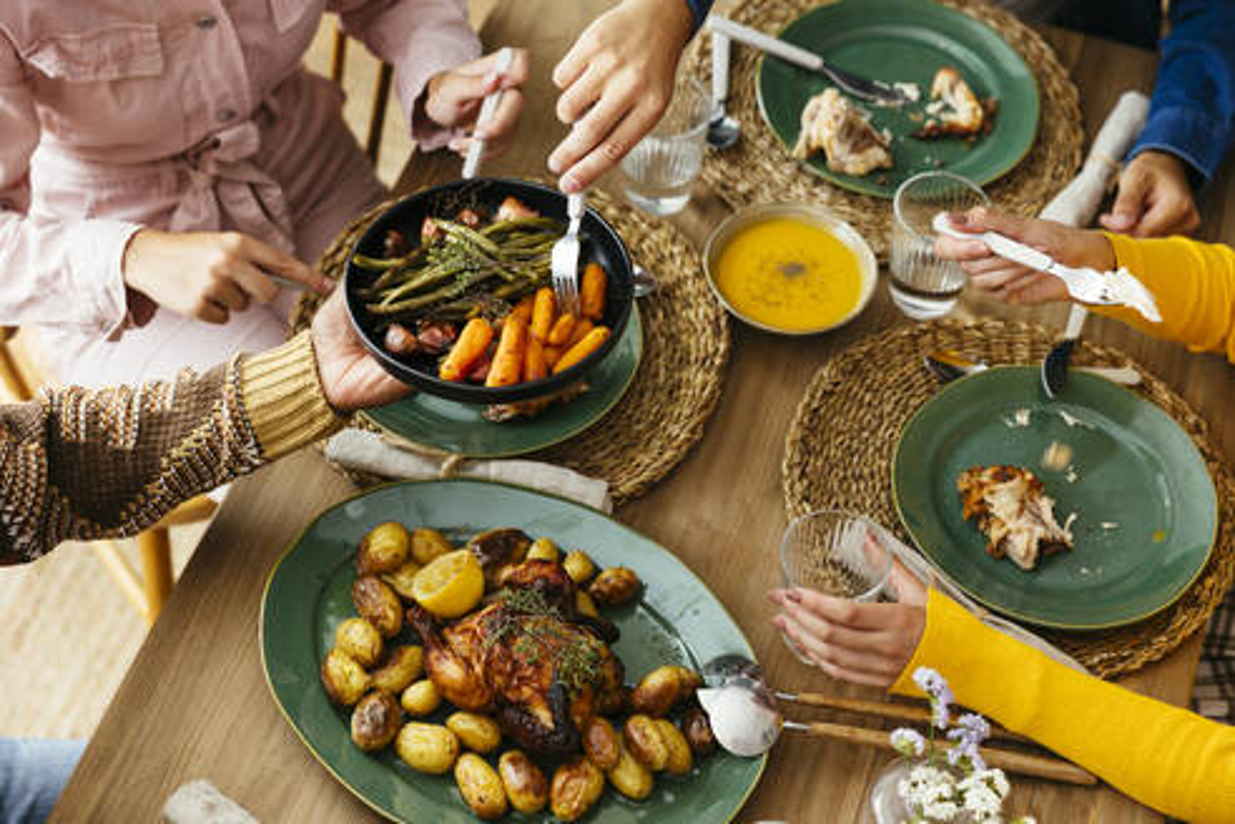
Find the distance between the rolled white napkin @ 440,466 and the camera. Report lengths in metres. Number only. 1.35
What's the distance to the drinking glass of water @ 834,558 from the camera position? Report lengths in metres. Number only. 1.34
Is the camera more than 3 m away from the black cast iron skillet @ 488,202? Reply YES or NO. NO.
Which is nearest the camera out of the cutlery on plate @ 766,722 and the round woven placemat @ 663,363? cutlery on plate
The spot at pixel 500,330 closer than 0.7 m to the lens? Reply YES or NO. NO.
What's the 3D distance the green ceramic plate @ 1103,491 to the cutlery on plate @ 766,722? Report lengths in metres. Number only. 0.37
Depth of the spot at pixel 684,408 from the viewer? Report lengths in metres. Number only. 1.42
